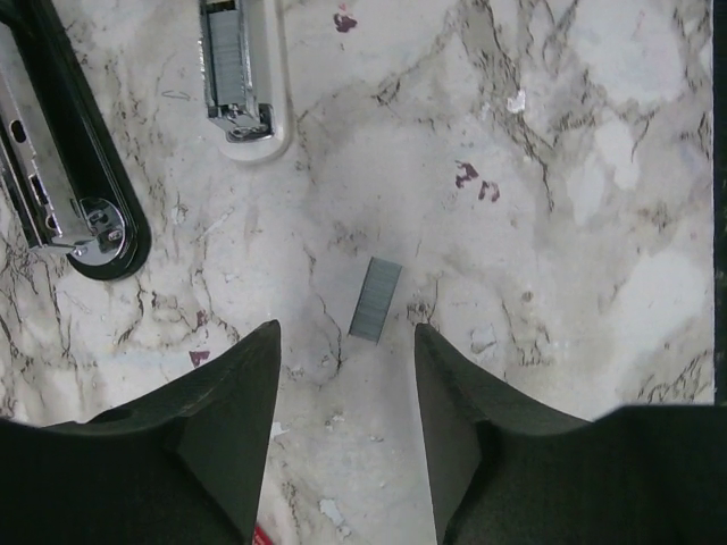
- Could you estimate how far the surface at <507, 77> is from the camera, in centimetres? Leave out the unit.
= 17.4
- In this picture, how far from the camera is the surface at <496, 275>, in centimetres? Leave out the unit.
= 17.8
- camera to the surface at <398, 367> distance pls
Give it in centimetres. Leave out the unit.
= 18.4
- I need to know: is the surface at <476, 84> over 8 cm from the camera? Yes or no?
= yes
